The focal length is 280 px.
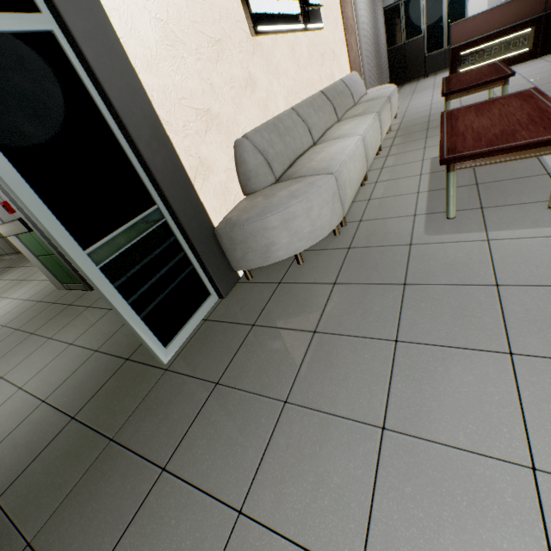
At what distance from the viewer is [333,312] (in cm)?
192

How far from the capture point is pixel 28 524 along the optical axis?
56.1 inches

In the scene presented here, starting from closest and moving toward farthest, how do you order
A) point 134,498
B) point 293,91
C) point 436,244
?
1. point 134,498
2. point 436,244
3. point 293,91

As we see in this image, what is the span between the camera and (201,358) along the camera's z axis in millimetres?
1984

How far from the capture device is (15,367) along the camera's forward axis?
9.20ft

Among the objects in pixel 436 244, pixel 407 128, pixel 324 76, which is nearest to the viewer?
pixel 436 244

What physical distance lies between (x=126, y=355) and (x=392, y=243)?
2432mm

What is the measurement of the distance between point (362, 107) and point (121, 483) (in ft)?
18.0

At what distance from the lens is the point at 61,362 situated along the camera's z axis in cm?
257

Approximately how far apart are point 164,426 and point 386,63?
1147 centimetres

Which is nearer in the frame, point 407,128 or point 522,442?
point 522,442

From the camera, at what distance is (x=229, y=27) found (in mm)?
2627

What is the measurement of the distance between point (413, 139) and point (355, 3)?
4.19m

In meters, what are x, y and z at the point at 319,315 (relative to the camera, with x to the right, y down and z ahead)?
(0.31, 0.28, 1.93)

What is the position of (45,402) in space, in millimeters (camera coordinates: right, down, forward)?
(-1825, 1007, 2184)

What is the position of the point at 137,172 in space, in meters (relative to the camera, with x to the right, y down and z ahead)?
(-0.96, -0.71, 1.91)

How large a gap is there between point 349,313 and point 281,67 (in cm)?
333

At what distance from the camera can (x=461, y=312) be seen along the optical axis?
5.16 ft

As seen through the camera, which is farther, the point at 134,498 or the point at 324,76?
the point at 324,76

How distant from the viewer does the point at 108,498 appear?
1.39 m

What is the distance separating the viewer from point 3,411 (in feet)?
7.47

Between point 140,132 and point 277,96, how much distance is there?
2197 millimetres

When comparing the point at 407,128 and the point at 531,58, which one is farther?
the point at 531,58
